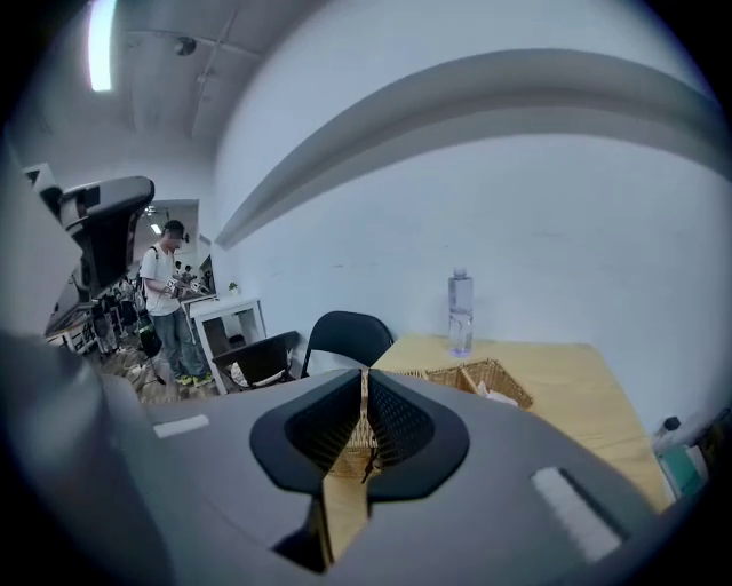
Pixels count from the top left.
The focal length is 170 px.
Comparing the spot at (268,258) and the spot at (215,211), the smaller distance from the camera belongs to the spot at (268,258).
Straight-line distance, the spot at (268,258) to the spot at (462,307): 123.3cm.
Depth-wise, of the spot at (462,307) and the spot at (344,139), the nearer is the spot at (462,307).
The distance between the lens and the spot at (488,189) is 37.3cm.
From the spot at (511,313) to the spot at (215,211) it is 268.1cm.
